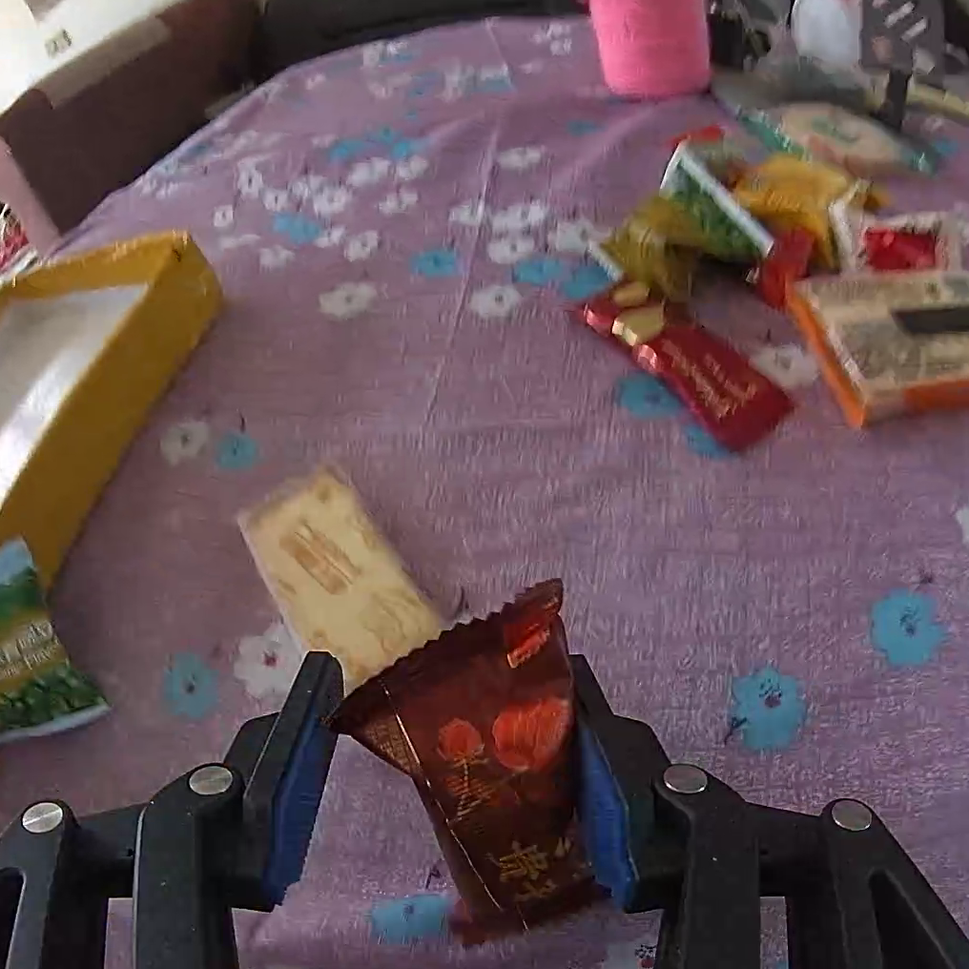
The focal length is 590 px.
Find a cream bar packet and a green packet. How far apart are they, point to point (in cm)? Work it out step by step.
Cream bar packet: pixel (338, 576), depth ≈ 16.4 cm
Green packet: pixel (18, 651), depth ≈ 16.2 cm
Gap in the image plane ≈ 12.0 cm
Depth gap = 16.4 - 16.2 = 0.2 cm
Straight-line distance = √(gap in the image plane² + depth gap²) = √(12.0² + 0.2²) = 12.0 cm
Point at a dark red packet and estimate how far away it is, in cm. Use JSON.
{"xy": [500, 775], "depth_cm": 9.5}
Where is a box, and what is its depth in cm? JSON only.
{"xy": [91, 394], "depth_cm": 21.1}
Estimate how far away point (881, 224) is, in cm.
16.5
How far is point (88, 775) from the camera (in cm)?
15.8
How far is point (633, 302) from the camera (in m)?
0.19
